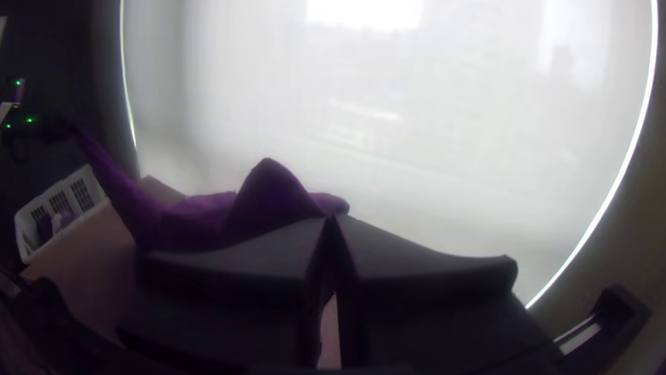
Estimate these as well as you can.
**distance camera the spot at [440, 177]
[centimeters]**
That's 59 cm.

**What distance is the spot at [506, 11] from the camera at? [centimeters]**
Depth: 35 cm.

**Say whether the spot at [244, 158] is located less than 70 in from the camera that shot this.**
yes

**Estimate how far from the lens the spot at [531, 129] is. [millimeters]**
Somewhere near 451 mm.

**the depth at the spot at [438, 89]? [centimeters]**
Its depth is about 49 cm.

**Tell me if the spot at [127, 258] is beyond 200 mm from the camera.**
yes

